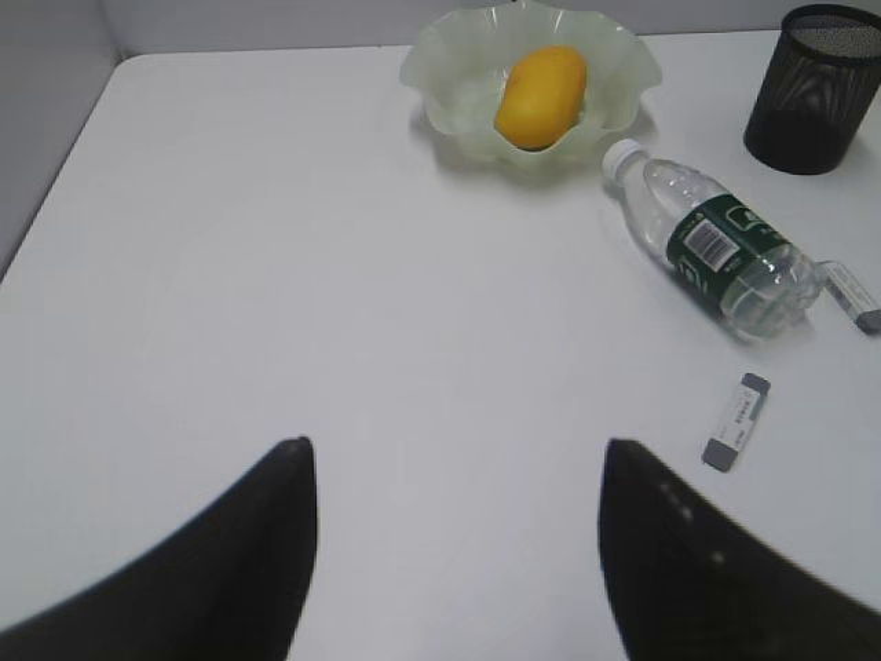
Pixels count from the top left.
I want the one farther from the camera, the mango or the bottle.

The mango.

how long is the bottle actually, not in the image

Roughly 17.8 cm.

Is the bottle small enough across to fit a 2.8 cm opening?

No.

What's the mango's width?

Roughly 6.5 cm.

